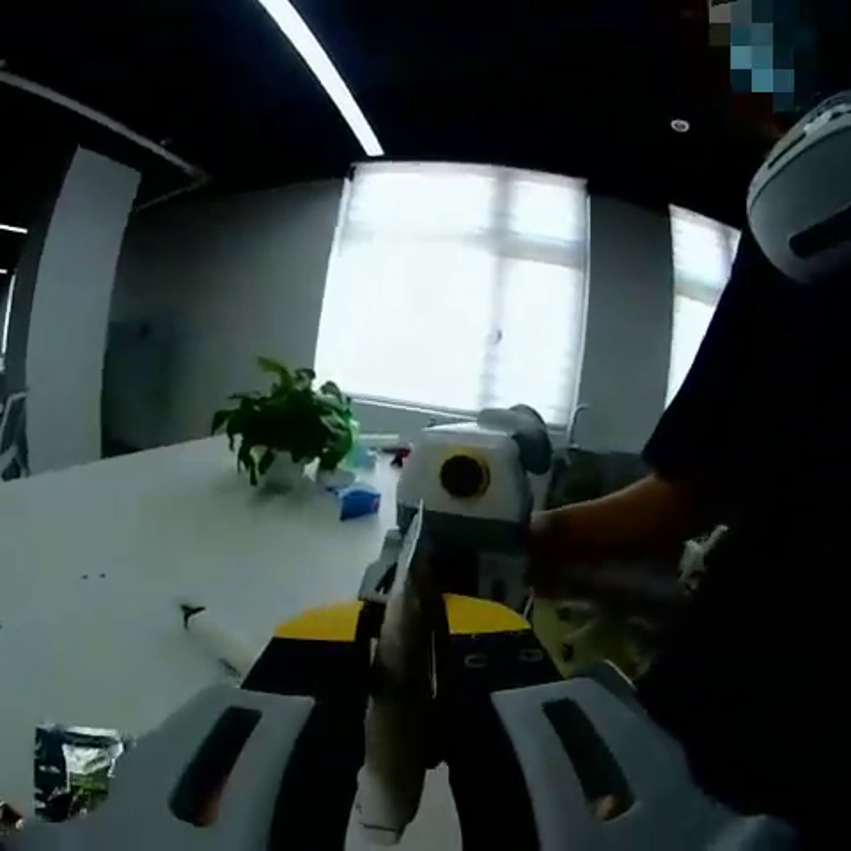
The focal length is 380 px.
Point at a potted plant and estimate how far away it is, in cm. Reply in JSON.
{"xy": [288, 426], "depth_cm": 93.9}
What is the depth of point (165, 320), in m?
2.795
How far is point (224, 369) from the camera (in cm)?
269.4
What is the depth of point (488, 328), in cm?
229.8
